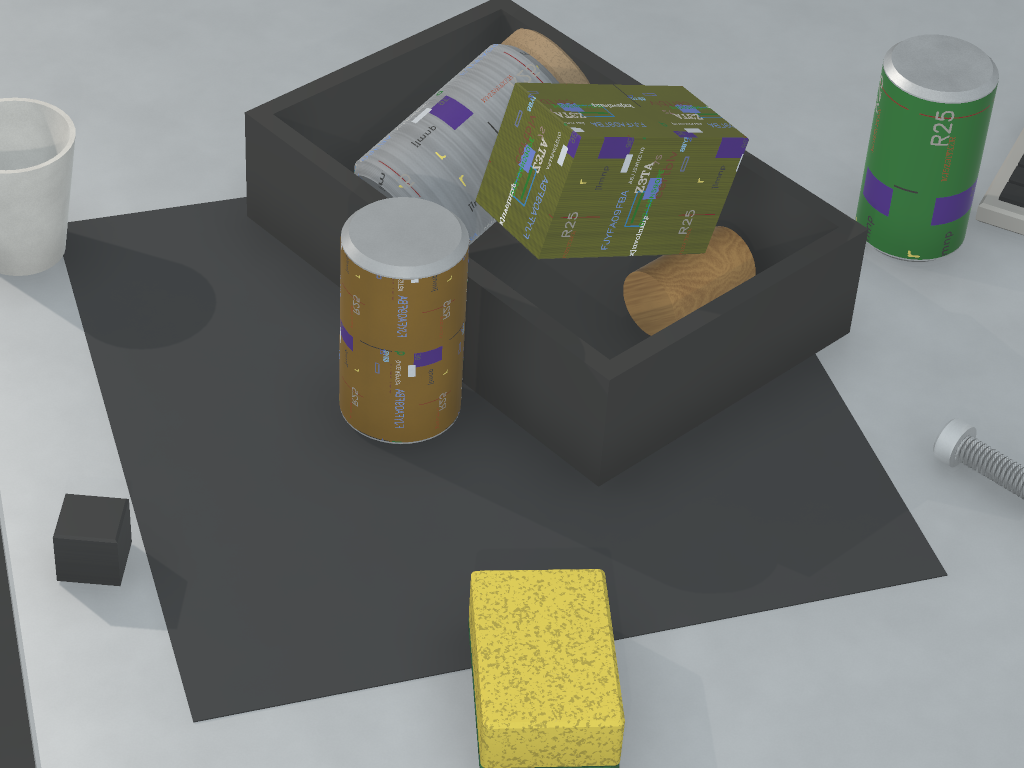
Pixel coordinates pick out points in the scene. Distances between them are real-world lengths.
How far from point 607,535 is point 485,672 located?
0.152m

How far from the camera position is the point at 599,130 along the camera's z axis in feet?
4.382

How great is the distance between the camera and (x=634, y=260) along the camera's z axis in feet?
4.872

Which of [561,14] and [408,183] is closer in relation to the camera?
[408,183]

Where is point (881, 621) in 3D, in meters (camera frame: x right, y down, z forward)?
(0.187, 0.120, 1.281)

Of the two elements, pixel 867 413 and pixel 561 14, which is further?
pixel 561 14

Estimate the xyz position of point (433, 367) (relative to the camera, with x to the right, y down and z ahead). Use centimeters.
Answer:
(-4.1, -0.9, 132.5)

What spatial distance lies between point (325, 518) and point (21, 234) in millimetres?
260

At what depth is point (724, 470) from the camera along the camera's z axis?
1358mm

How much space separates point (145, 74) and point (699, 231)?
40.4 centimetres

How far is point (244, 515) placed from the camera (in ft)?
4.310

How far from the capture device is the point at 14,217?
141.5cm

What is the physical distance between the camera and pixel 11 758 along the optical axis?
221.0 centimetres

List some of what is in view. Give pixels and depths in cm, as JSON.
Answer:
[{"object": "block", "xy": [92, 539], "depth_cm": 125.1}]

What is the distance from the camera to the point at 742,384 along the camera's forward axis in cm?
139.4

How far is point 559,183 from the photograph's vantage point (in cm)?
133.5

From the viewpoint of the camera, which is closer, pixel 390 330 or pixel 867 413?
pixel 390 330

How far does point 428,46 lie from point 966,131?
32.3 cm
